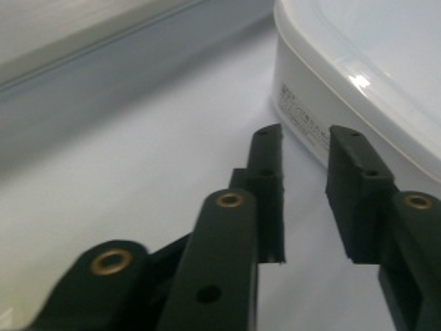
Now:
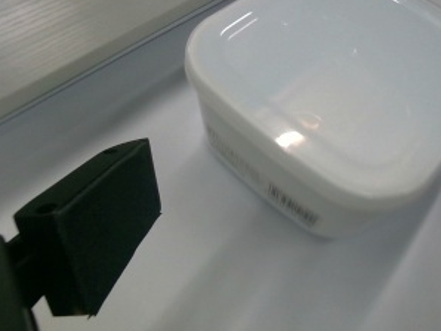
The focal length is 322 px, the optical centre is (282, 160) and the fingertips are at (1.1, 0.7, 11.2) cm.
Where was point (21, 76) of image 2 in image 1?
[89, 15]
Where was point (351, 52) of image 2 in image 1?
out of view
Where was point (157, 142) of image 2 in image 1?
[221, 100]
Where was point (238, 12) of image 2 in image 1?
out of view
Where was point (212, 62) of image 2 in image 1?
[307, 11]
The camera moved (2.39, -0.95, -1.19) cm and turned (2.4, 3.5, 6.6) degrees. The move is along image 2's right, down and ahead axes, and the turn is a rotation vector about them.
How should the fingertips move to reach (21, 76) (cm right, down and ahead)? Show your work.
In image 1: (89, 15)
Lens distortion: small
Corrected for the turn = (89, 15) rotated by (-2.4, -3.5, -6.6) degrees = (50, 50)
Disparity in x = 50 − 21 = 29 px
Pixels from centre = 50 − 282 = -232 px
Depth = (focal length × move right − pixels from centre × move ahead) / disparity = (322 × 2.39 − (-232) × (-1.19)) / 29 = (769.58 − 276.08) / 29 = 493.5 / 29 = 17.0 cm
Right of the camera ≈ -14.0 cm
Down from the camera ≈ -4.5 cm
From the fingertips = (right, down, depth) − fingertips = (-14.0, -4.5, 17.0) − (1.1, 0.7, 11.2) = (-15.1, -5.2, 5.8) cm
Between the fingers? no
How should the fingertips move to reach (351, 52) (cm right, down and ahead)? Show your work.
In image 1: out of view, so can't triangulate
Estimated depth ≈ 13.8 cm
Right of the camera = (x − centre x) × depth / focal length = (351 − 282) × 13.8 / 322 = 3.0 cm
Down from the camera = (y − centre y) × depth / focal length = (52 − 160) × 13.8 / 322 = -4.6 cm
From the fingertips = (right, down, depth) − fingertips = (3.0, -4.6, 13.8) − (1.1, 0.7, 11.2) = (1.9, -5.3, 2.6) cm
Between the fingers? no
